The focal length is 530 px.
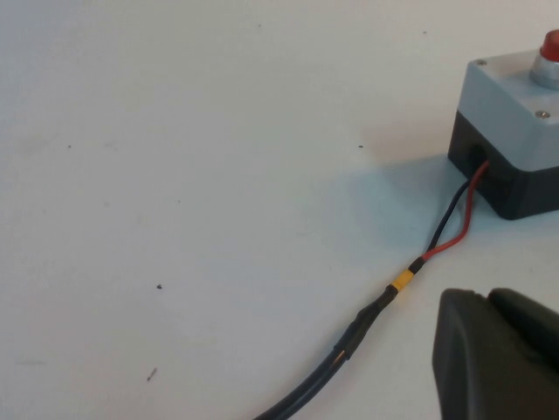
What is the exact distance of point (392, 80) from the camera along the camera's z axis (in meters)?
0.420

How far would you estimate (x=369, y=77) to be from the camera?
1.400 feet

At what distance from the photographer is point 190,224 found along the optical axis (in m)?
0.326

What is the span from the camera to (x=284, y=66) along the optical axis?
45.7 cm

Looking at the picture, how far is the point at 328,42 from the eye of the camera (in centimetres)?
47.8

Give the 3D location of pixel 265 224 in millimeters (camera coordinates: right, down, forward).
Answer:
(-9, 6, 318)

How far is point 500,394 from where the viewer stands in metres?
0.076

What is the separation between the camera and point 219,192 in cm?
34.5

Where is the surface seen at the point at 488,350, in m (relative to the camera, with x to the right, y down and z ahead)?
(0.034, 0.022, 0.088)

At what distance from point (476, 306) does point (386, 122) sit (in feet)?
0.952

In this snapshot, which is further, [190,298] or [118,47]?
[118,47]

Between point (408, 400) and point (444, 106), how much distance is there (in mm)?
229

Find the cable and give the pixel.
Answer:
[350,337]

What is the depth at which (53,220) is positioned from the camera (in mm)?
345

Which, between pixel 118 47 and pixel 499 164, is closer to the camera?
pixel 499 164

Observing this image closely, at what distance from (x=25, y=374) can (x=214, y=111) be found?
9.19 inches

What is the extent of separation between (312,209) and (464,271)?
0.306 ft
